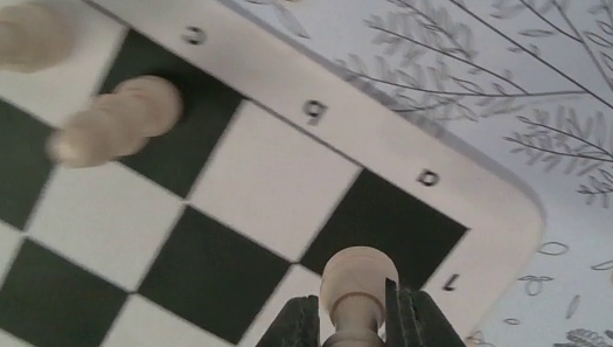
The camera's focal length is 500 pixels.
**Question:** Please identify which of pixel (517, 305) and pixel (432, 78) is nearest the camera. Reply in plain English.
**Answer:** In this photo, of pixel (517, 305) and pixel (432, 78), the one closer to the camera is pixel (432, 78).

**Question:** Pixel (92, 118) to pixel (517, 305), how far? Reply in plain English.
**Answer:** distance from pixel (92, 118) to pixel (517, 305) is roughly 13.0 centimeters

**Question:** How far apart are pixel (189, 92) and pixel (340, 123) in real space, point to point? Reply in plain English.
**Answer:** Between pixel (189, 92) and pixel (340, 123), the distance is 4.2 centimeters.

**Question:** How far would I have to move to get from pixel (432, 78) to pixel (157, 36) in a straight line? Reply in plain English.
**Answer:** The straight-line distance between pixel (432, 78) and pixel (157, 36) is 7.5 centimeters.

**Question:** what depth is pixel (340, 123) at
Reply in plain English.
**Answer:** The camera depth at pixel (340, 123) is 13.8 centimeters.

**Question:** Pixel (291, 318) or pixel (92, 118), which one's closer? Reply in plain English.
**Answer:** Of the two, pixel (92, 118) and pixel (291, 318), the one nearest the camera is pixel (291, 318).

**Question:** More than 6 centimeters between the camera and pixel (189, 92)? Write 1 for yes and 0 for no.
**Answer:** 1

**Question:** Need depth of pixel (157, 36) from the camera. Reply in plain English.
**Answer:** The distance between the camera and pixel (157, 36) comes out to 13.6 centimeters.

